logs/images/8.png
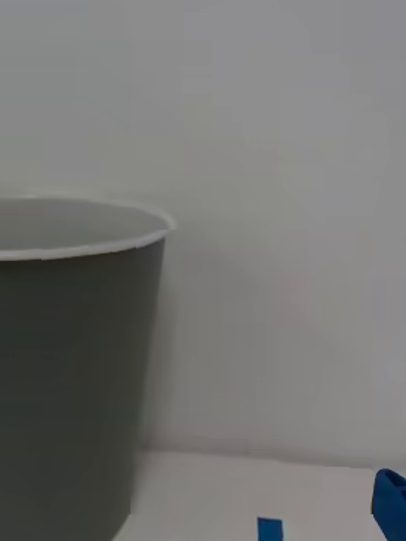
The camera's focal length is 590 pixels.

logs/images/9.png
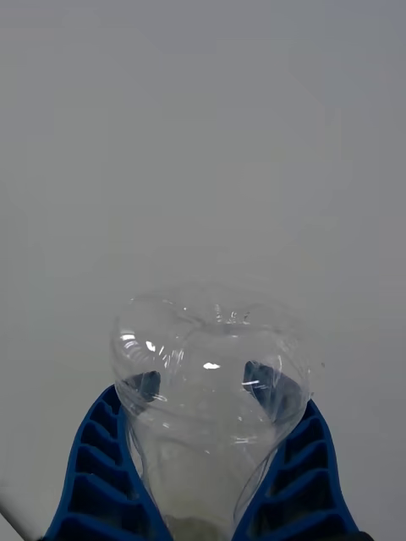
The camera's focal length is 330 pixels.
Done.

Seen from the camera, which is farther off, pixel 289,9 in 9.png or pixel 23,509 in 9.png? pixel 23,509 in 9.png
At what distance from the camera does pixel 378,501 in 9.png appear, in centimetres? 26.7
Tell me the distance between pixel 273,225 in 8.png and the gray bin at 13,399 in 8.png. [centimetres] 26.0
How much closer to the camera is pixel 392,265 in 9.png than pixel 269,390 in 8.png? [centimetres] 28.2
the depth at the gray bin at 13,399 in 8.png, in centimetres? 32.7
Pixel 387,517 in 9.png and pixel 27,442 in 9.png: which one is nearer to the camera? pixel 387,517 in 9.png
